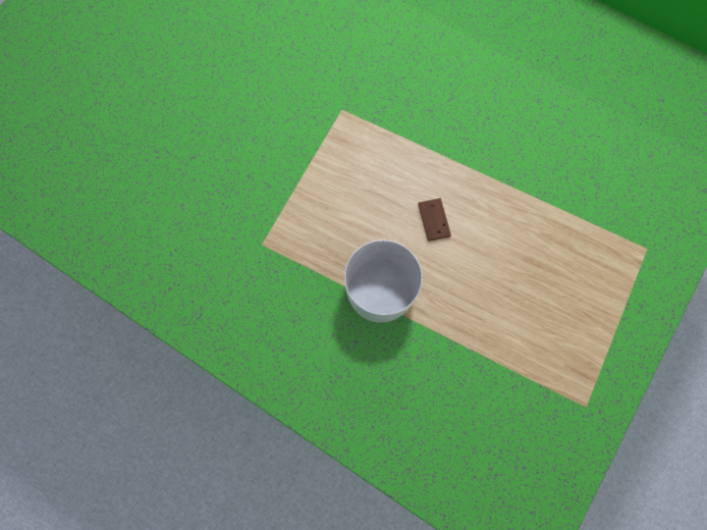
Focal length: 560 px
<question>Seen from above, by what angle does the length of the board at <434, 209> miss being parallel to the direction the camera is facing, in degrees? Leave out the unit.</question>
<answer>13</answer>
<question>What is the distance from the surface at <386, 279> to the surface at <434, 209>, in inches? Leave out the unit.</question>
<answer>6.0</answer>
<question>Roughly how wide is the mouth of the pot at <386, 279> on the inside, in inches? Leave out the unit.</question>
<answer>4.6</answer>
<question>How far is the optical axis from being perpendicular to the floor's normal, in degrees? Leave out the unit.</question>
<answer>73</answer>
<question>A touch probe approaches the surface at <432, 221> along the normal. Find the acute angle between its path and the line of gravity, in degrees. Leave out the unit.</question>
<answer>0</answer>
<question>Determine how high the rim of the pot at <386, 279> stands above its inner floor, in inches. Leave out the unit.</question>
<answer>3.3</answer>
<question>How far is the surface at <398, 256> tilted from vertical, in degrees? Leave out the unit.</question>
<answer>4</answer>
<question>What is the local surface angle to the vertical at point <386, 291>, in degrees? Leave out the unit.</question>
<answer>90</answer>
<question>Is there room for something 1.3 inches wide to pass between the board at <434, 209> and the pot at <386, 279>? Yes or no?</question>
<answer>yes</answer>
